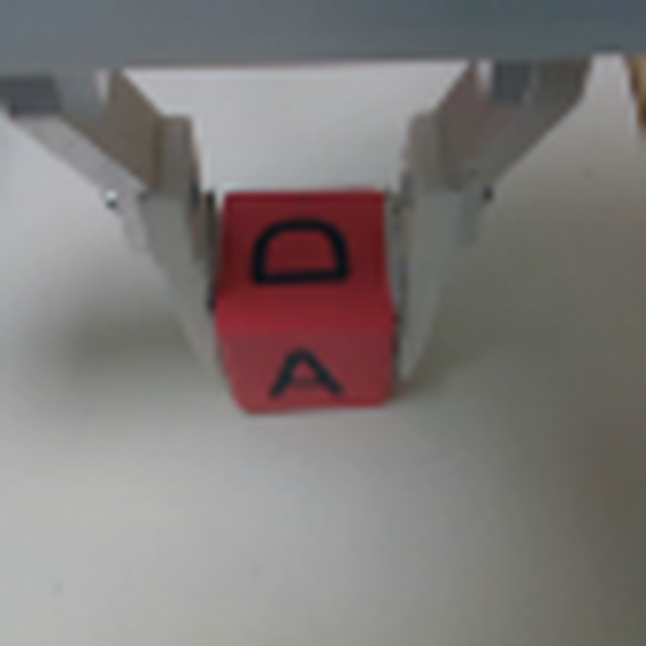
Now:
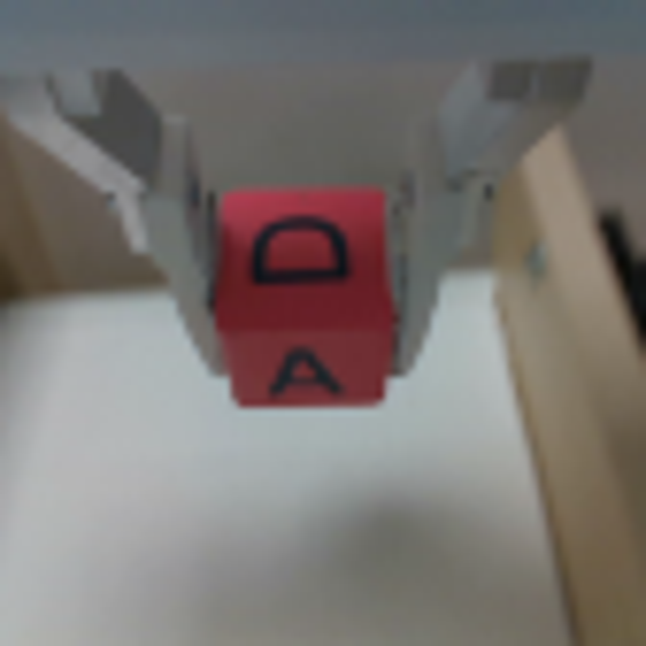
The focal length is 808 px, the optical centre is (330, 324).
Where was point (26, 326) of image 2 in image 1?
out of view
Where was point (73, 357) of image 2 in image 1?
out of view
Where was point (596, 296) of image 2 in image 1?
out of view
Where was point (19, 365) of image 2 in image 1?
out of view
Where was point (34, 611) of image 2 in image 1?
[42, 220]
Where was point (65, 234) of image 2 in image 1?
out of view
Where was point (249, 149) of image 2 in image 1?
out of view
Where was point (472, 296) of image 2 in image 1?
out of view
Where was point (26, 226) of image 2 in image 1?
out of view
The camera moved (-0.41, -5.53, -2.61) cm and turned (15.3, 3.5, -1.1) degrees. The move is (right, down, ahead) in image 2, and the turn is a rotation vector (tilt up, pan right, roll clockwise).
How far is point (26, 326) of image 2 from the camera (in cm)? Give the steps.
In image 1: out of view, so can't triangulate
Depth ≈ 32.4 cm
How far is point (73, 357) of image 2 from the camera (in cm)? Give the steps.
In image 1: out of view, so can't triangulate
Depth ≈ 31.0 cm
